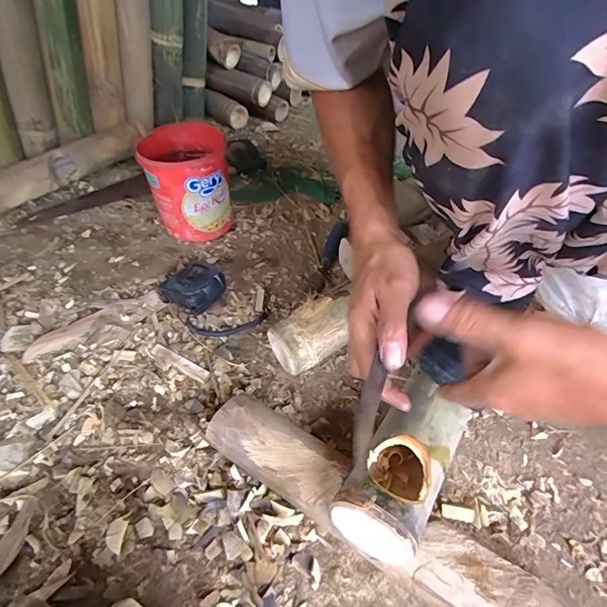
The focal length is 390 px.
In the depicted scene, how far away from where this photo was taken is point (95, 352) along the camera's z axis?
0.523m

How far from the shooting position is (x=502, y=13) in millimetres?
148

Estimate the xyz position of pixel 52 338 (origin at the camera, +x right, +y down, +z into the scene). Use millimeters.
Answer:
(-339, 48, 524)

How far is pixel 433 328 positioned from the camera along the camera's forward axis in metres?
0.248

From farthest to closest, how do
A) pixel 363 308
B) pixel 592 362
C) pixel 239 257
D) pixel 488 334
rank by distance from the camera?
pixel 239 257 > pixel 363 308 > pixel 488 334 > pixel 592 362

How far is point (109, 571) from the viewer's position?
1.199 ft

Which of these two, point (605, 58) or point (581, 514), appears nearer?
point (605, 58)

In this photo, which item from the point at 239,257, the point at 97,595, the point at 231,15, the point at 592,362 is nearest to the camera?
the point at 592,362

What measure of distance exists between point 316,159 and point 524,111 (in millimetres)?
800

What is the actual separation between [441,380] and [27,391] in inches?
19.47

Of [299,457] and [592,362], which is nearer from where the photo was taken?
[592,362]

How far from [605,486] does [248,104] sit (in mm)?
1035

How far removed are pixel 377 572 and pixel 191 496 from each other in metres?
0.202

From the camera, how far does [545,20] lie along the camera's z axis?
0.144 metres

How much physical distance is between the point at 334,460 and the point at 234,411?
118 millimetres

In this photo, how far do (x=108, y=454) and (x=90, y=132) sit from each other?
27.52 inches

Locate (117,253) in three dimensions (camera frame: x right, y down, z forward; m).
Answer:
(-0.321, -0.086, 0.668)

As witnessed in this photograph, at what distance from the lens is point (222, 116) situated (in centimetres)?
103.5

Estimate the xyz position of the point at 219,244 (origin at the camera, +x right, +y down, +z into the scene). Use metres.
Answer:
(-0.153, -0.106, 0.704)

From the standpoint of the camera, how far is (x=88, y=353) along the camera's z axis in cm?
52.3

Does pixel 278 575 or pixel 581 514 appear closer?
pixel 278 575

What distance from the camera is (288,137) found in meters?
1.007

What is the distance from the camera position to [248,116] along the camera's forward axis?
103.6cm
